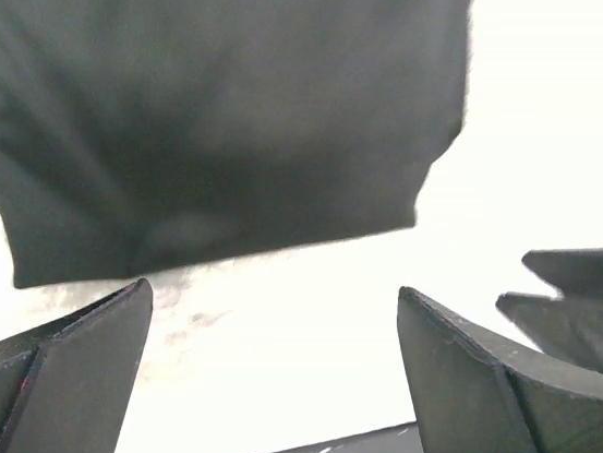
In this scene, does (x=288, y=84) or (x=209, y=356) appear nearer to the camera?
(x=288, y=84)

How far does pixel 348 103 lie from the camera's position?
234 millimetres

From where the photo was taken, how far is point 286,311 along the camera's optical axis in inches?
9.94

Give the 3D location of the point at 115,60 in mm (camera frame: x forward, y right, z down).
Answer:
(172, -76, -67)

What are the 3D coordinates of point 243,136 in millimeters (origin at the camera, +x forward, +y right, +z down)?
(209, -28, -43)

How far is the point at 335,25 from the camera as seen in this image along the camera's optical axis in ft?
0.714

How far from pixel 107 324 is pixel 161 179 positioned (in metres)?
0.095

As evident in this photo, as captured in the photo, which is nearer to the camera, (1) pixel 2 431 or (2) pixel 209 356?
(1) pixel 2 431

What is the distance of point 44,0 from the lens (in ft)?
0.510

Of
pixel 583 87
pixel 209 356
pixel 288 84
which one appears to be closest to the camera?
pixel 288 84

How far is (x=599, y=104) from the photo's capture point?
35.7 centimetres

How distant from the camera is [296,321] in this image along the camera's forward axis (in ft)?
0.847

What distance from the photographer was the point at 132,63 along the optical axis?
17.6cm

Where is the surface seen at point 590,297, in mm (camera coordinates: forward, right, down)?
(228, 154, 38)

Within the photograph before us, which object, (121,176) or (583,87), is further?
(583,87)

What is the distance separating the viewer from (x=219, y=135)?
0.664 ft

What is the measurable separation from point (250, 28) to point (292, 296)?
0.143 metres

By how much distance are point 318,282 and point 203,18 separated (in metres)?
0.153

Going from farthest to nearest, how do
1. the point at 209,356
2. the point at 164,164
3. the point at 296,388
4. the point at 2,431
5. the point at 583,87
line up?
the point at 583,87 → the point at 296,388 → the point at 209,356 → the point at 164,164 → the point at 2,431

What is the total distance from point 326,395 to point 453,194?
0.164 meters

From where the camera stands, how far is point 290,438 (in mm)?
284

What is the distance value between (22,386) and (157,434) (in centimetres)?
17.9

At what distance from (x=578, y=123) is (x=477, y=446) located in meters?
0.349
